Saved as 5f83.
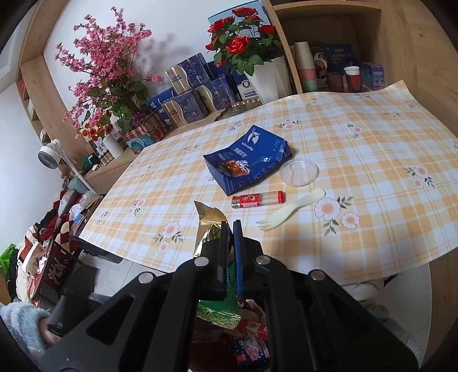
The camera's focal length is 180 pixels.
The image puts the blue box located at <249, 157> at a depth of 35.8 cm.
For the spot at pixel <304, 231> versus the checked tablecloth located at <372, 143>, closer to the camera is the spot at pixel <304, 231>.
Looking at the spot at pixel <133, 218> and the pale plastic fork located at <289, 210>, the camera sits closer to the pale plastic fork located at <289, 210>.
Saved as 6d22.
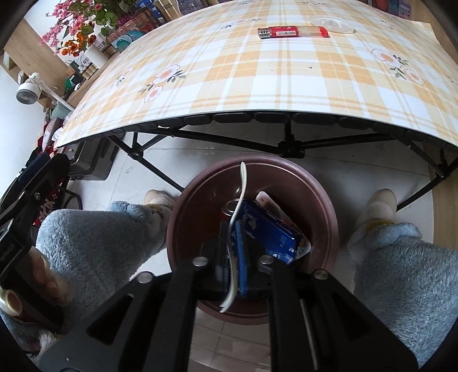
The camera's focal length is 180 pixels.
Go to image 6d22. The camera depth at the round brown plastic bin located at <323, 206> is 22.0 cm.
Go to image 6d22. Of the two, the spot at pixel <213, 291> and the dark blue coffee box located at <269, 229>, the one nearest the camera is the spot at pixel <213, 291>.
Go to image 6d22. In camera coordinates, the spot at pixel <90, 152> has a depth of 81.4 cm.
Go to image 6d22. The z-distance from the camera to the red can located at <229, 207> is 36.5 cm.
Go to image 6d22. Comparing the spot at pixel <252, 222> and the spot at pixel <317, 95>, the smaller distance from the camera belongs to the spot at pixel <317, 95>.
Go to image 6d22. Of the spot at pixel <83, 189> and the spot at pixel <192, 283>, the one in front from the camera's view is the spot at pixel <192, 283>.
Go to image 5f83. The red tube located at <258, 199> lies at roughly 27.4 cm from the camera.
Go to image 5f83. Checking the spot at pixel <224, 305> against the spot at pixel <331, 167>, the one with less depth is the spot at pixel <224, 305>.
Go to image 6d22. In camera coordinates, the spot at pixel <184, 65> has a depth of 17.6 cm.
